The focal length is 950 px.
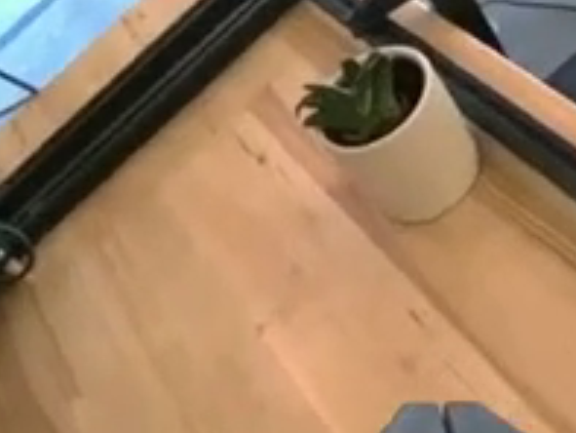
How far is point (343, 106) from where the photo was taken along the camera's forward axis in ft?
1.756

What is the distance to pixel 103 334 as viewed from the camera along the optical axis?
2.179 feet

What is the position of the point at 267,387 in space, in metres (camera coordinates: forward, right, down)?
(0.555, -0.011, 0.101)

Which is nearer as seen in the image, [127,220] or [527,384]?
[527,384]

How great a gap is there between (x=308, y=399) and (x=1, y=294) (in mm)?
327

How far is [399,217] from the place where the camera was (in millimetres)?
569

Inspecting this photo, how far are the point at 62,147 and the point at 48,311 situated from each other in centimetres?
15.8

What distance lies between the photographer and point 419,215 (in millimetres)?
558

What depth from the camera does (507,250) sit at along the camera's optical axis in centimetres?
51.7

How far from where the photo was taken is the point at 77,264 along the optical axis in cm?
72.3

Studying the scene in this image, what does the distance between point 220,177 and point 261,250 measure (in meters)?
0.089

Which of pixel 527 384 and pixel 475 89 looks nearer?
pixel 527 384

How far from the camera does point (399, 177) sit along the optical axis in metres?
0.533

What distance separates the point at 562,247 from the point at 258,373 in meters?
0.193

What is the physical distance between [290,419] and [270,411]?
17mm

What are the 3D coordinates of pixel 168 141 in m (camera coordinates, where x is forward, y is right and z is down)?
(0.751, -0.091, -0.057)

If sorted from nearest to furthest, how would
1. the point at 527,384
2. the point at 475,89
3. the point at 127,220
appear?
the point at 527,384 → the point at 475,89 → the point at 127,220

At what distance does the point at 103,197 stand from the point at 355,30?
241 mm

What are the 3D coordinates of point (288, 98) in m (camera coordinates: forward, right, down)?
(0.702, 0.002, -0.086)

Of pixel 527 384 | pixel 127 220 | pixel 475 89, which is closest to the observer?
pixel 527 384

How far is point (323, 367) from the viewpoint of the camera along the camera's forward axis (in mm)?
540

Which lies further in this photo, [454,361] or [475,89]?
[475,89]

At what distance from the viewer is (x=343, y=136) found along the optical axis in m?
0.538
